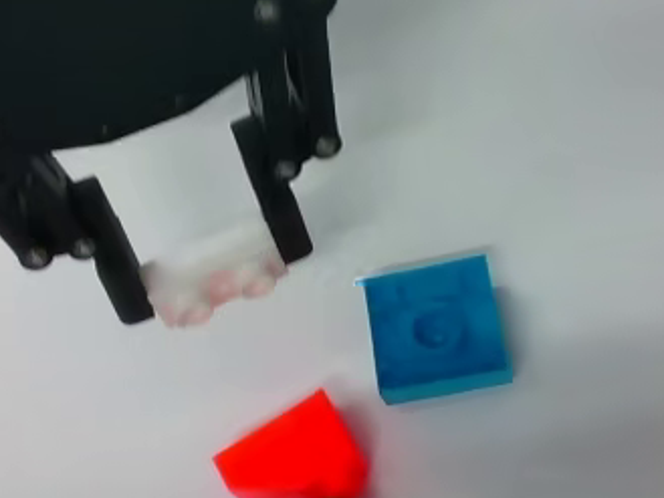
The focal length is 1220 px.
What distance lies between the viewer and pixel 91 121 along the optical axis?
0.22m

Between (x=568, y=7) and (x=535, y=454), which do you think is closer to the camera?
(x=535, y=454)

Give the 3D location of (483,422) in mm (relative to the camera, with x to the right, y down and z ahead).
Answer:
(36, 41, 294)

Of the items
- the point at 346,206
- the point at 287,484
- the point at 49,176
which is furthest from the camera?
the point at 346,206

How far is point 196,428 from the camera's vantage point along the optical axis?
31.2cm

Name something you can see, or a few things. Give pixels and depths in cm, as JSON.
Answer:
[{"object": "small white block", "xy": [216, 277], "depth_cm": 27.7}]

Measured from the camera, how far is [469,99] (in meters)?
0.33

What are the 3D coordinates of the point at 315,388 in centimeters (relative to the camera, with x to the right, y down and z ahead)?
(-0.4, 3.5, 30.8)

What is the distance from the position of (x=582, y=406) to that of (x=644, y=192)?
5.8 centimetres

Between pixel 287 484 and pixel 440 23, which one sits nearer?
pixel 287 484

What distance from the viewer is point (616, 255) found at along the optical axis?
304 millimetres

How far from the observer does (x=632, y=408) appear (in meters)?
0.29

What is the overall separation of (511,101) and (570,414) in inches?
3.48

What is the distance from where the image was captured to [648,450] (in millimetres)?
282

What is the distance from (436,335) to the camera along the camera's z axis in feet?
0.98

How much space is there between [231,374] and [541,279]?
8.3 centimetres

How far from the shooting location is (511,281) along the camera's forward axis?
1.009 ft

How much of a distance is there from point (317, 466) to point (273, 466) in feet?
0.04
